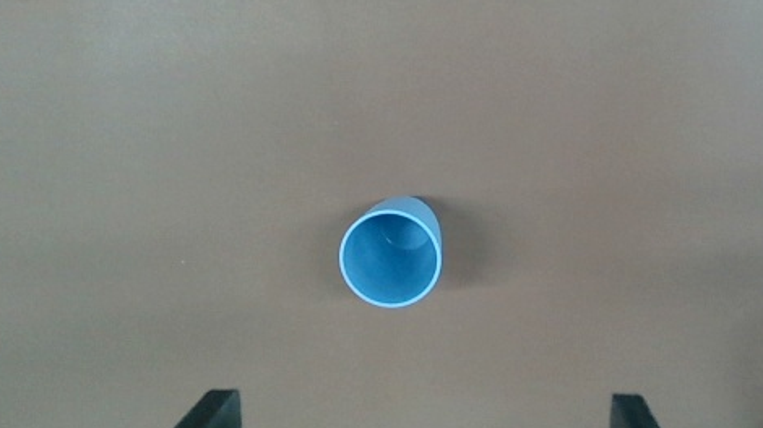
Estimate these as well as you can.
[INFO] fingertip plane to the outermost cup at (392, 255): 409 millimetres
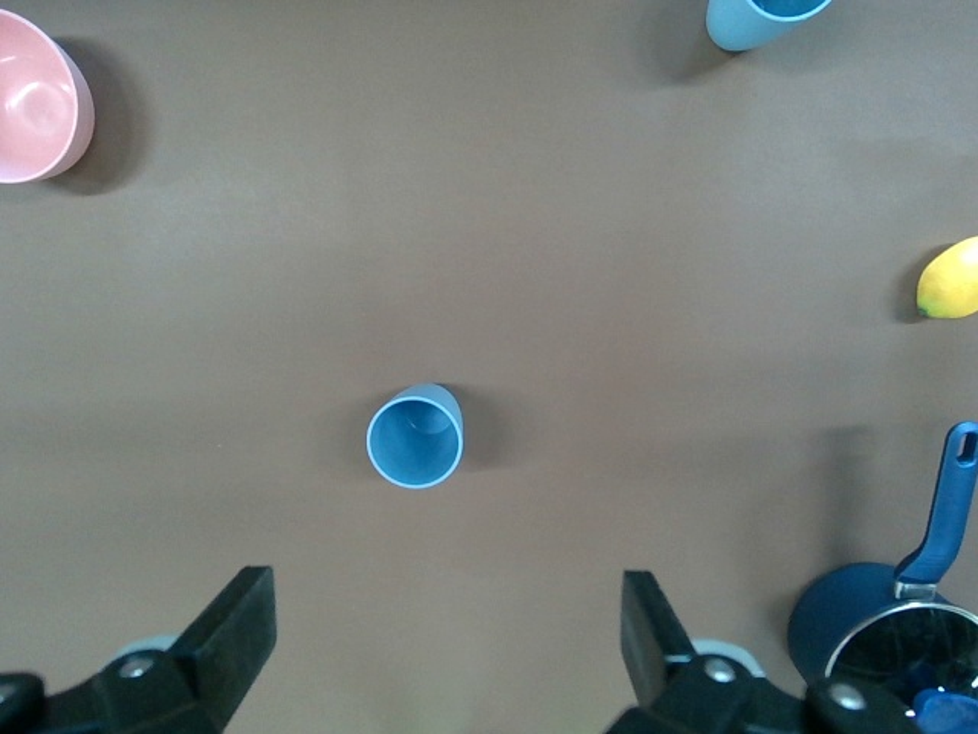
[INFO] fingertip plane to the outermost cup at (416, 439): 408 millimetres
